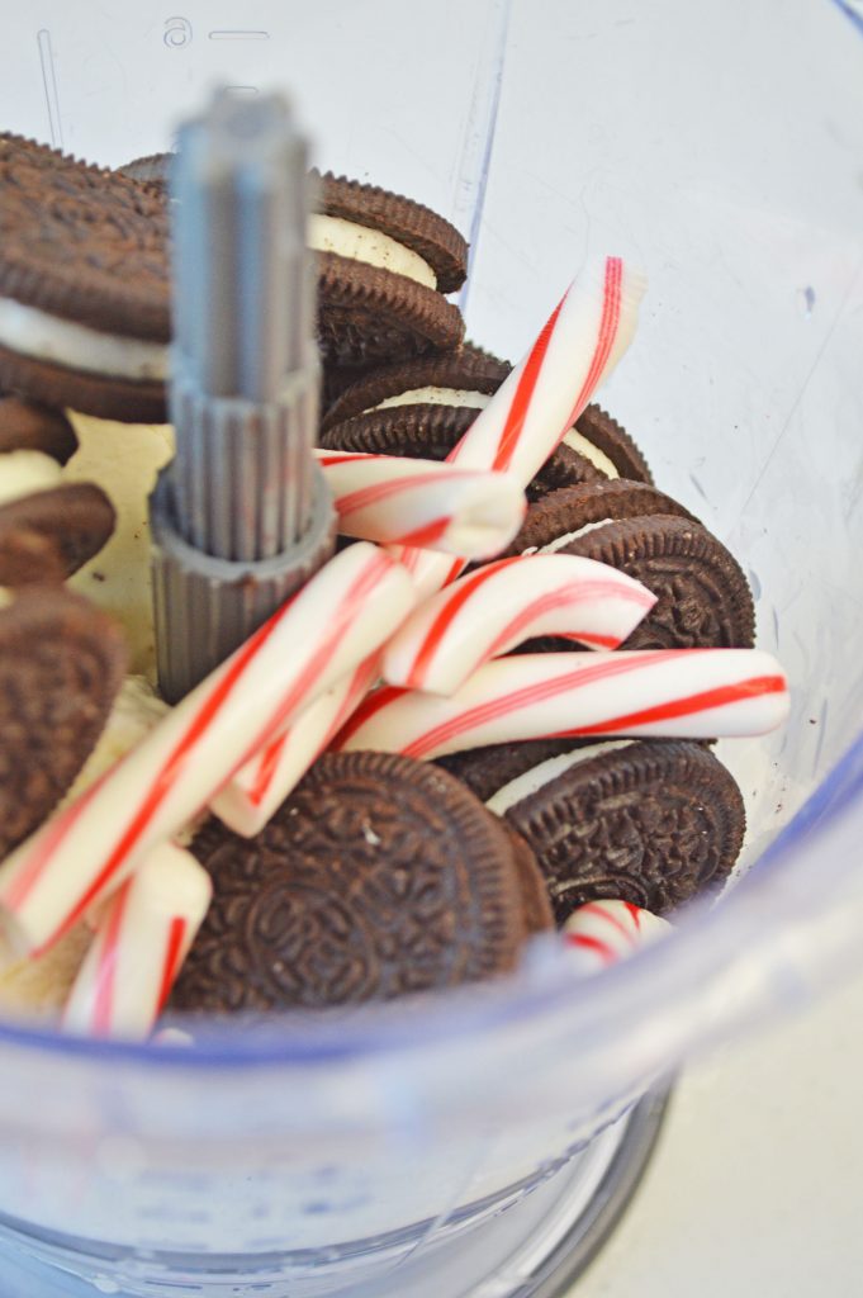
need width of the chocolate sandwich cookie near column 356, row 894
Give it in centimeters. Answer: 4.0 centimetres
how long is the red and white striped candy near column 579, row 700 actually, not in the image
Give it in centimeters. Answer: 6.0 centimetres
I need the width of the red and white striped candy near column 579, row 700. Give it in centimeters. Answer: 1.1 centimetres
